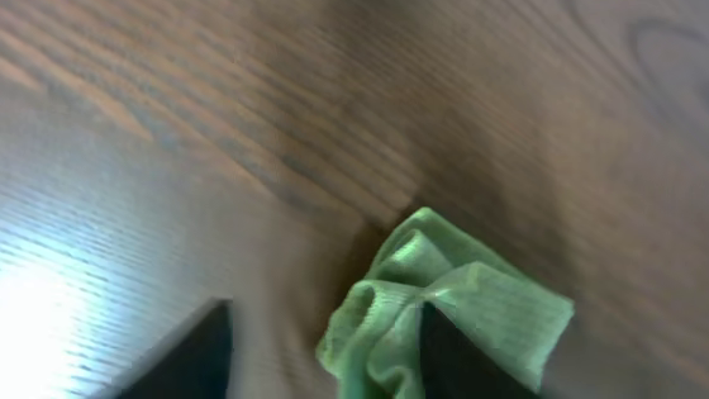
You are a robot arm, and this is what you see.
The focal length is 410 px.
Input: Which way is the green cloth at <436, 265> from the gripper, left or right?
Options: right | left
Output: right
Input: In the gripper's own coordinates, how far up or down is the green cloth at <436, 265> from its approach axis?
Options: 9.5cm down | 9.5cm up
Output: 9.5cm down
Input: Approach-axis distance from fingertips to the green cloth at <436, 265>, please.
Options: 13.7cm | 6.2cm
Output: 13.7cm
